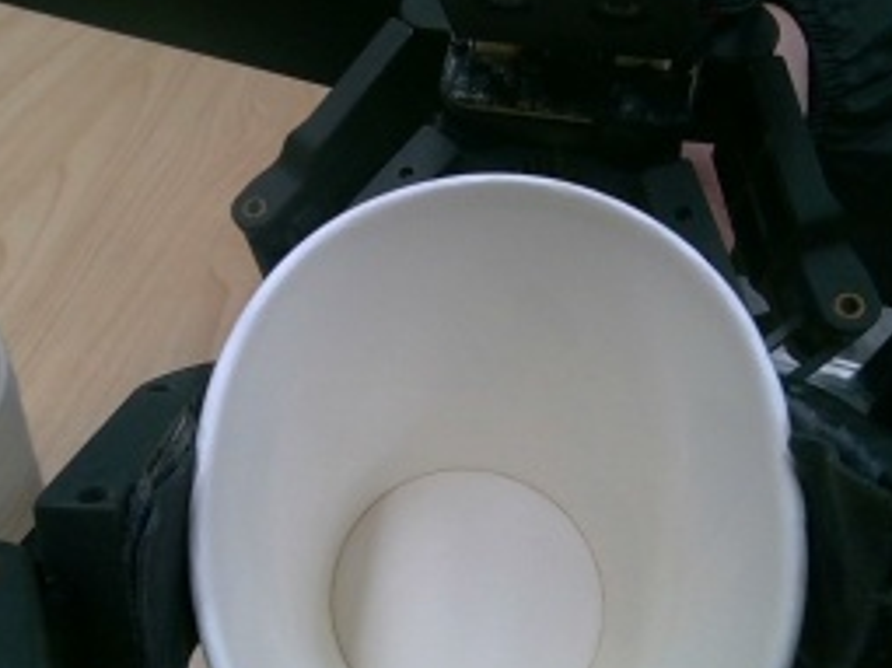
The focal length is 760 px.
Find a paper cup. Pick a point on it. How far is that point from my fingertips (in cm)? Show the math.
Where the fingertips would meet: at (462, 419), depth ≈ 11.2 cm
Paper cup: at (494, 529), depth ≈ 12.6 cm
Forward = object depth - fingertip depth = 12.6 - 11.2 = 1.4 cm
Right of the fingertips ≈ 0.7 cm
Down from the fingertips ≈ 1.9 cm
Straight-line distance = sqrt(forward^2 + right^2 + down^2) = sqrt(1.4^2 + 0.7^2 + 1.9^2) = 2.5 cm
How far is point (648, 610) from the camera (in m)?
0.101
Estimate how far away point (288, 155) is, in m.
0.158
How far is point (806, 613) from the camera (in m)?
0.080
